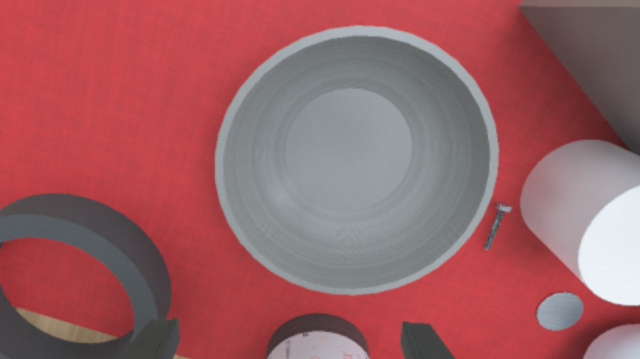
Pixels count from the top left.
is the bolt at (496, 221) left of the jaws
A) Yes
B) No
B) No

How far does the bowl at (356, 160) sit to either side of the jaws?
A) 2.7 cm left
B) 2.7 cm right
B) 2.7 cm right

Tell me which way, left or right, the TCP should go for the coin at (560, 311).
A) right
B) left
A) right

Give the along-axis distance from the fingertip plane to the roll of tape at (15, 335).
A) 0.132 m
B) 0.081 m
B) 0.081 m

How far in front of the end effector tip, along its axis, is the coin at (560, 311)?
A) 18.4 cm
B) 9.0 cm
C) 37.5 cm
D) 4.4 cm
B) 9.0 cm

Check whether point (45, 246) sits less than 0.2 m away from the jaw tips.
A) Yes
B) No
A) Yes

